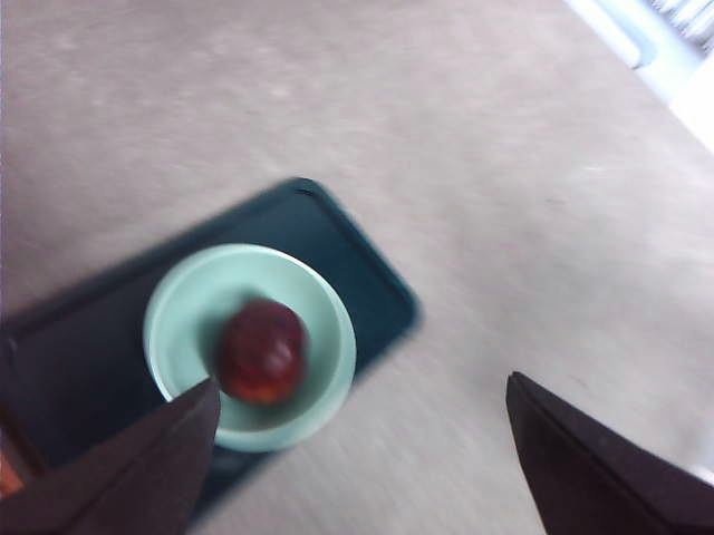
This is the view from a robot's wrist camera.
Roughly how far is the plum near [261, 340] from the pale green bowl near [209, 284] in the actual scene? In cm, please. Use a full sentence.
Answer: Going straight from the plum near [261, 340] to the pale green bowl near [209, 284] covers 6 cm.
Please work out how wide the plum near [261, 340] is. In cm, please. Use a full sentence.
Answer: The plum near [261, 340] is roughly 5 cm across.
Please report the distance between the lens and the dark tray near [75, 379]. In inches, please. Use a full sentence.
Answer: The distance from the camera to the dark tray near [75, 379] is 12 in.
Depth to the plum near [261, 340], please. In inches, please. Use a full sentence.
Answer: The camera is separated from the plum near [261, 340] by 12 in.
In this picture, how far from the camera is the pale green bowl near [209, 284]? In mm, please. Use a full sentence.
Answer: The depth of the pale green bowl near [209, 284] is 340 mm.
